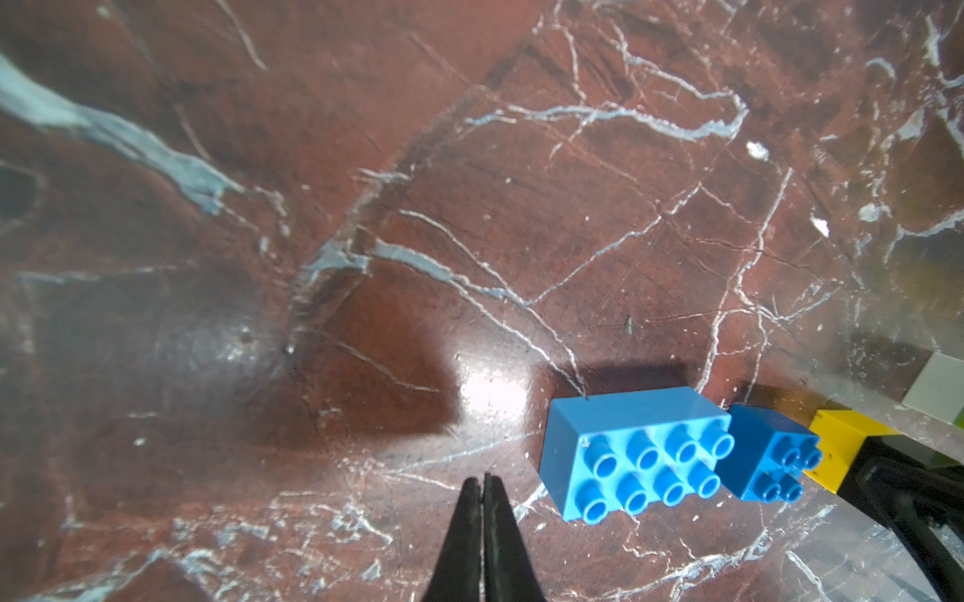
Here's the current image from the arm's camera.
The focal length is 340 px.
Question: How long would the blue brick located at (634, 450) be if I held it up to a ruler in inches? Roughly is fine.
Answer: 3 in.

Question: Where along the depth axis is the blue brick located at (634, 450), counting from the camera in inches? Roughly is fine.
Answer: 4 in.

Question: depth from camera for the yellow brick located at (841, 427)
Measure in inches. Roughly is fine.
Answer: 6 in.

